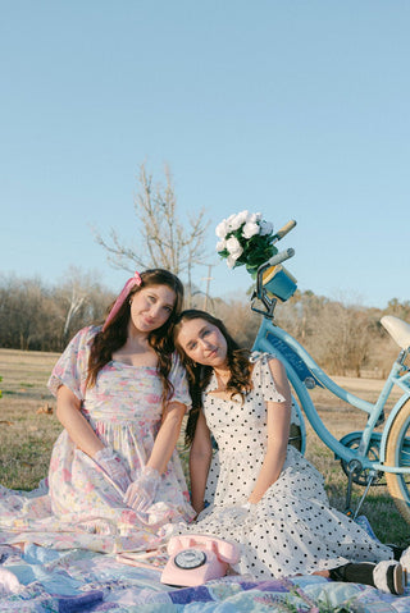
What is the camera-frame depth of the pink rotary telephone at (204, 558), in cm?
259.0
